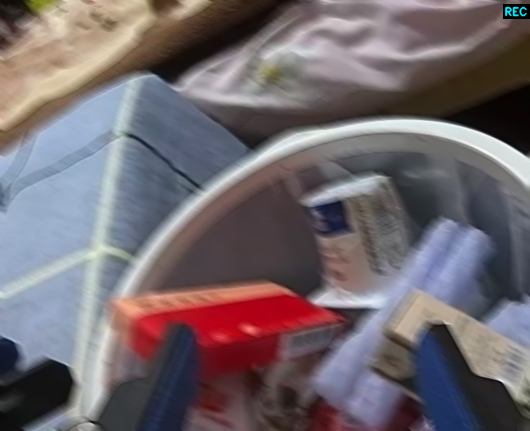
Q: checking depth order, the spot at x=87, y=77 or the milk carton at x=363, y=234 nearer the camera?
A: milk carton at x=363, y=234
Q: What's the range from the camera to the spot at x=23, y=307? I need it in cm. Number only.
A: 32.5
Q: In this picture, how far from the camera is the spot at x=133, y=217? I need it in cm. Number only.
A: 36.6
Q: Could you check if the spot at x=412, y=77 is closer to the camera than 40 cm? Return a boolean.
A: False
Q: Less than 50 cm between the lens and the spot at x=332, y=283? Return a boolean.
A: True
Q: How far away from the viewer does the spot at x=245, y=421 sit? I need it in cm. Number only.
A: 22.2
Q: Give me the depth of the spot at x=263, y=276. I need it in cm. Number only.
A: 31.3
